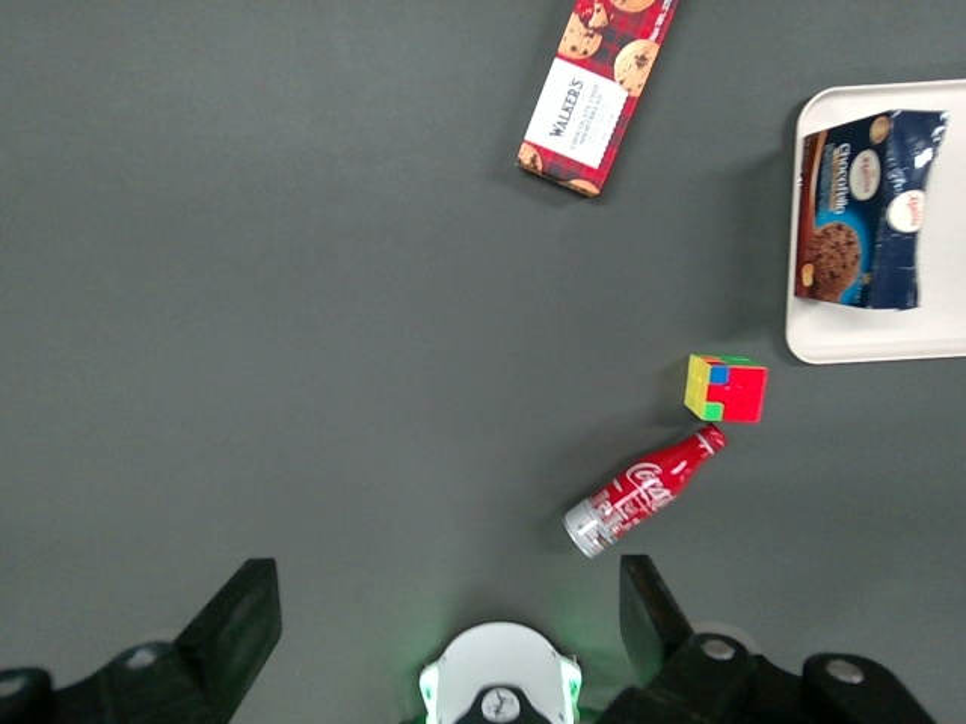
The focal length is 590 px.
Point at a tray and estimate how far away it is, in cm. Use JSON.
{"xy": [844, 341], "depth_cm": 58.4}
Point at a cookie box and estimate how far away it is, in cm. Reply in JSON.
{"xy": [864, 210], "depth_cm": 46.0}
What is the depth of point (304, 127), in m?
0.54
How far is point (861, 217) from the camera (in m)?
0.46
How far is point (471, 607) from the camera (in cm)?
67.0
